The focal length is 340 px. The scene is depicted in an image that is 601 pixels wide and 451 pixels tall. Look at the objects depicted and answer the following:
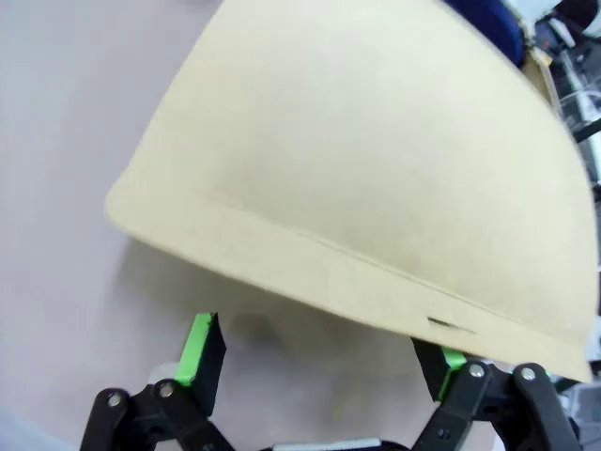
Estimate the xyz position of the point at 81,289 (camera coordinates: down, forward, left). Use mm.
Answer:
(28, 136, 104)

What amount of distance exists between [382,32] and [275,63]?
0.203 feet

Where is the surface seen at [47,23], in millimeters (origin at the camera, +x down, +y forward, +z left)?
(-143, 155, 174)

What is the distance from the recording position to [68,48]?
0.520ft

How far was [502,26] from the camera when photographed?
0.784 ft

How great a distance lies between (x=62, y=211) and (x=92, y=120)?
0.177 feet

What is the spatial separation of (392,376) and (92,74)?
257 mm

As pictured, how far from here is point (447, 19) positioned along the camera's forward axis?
0.545ft

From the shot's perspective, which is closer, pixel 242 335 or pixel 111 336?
pixel 111 336

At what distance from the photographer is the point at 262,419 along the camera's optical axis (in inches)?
6.11

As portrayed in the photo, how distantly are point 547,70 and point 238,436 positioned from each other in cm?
37.4

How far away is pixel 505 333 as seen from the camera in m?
0.12

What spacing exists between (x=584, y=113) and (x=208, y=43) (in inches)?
44.33

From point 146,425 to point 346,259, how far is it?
3.26 inches

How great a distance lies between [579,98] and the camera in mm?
758

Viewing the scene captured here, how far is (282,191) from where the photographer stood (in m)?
0.11

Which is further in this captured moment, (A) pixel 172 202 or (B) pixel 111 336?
(B) pixel 111 336

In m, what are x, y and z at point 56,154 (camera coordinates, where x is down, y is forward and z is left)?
(-0.040, 0.145, 0.129)

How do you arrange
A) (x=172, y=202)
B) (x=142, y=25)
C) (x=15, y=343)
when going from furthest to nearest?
(x=142, y=25)
(x=15, y=343)
(x=172, y=202)

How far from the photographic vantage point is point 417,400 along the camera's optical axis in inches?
7.57

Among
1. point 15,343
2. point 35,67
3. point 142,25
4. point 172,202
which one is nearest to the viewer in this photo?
point 172,202

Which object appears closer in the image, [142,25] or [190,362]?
[190,362]

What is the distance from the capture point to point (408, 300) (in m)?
0.11
